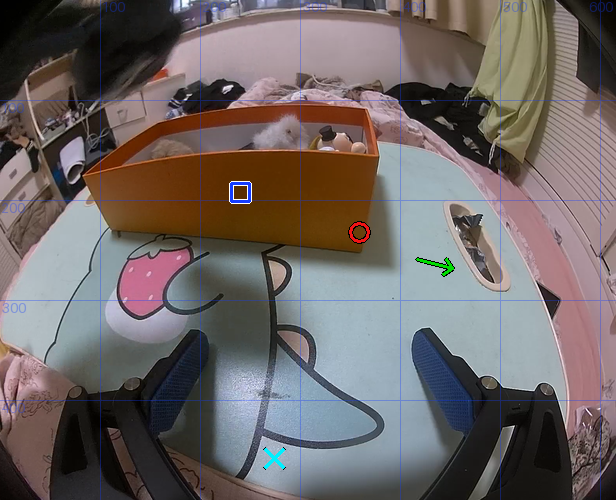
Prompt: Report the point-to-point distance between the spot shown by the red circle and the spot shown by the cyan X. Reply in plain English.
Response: They're about 14.3 centimeters apart.

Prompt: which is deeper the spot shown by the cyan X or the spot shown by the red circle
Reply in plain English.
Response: That's the spot shown by the red circle.

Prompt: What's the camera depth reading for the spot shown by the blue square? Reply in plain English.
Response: Maybe 14.8 centimeters.

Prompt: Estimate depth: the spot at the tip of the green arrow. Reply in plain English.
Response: 16.0 centimeters or so.

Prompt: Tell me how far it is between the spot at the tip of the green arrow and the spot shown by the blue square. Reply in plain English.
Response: Roughly 16.2 centimeters in a straight line.

